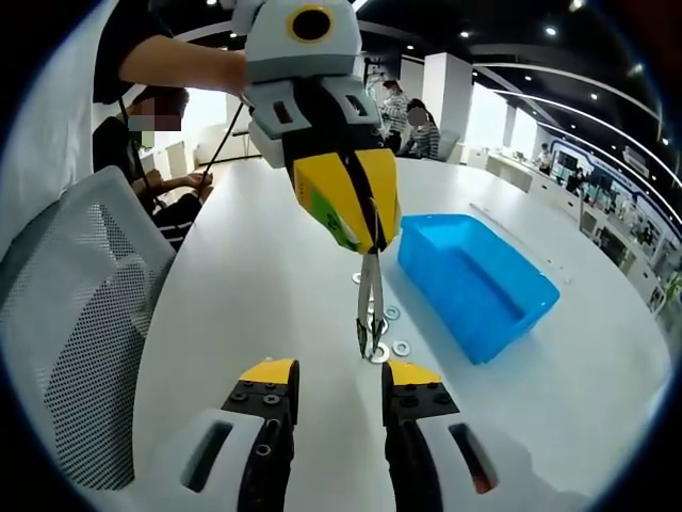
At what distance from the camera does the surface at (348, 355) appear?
Roughly 160 mm from the viewpoint.
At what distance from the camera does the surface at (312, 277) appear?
Roughly 229 mm from the viewpoint.
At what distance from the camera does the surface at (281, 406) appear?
Roughly 67 mm from the viewpoint.
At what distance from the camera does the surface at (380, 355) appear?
Roughly 161 mm from the viewpoint.
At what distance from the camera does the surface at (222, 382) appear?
Roughly 129 mm from the viewpoint.
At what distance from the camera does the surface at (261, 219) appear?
Roughly 324 mm from the viewpoint.
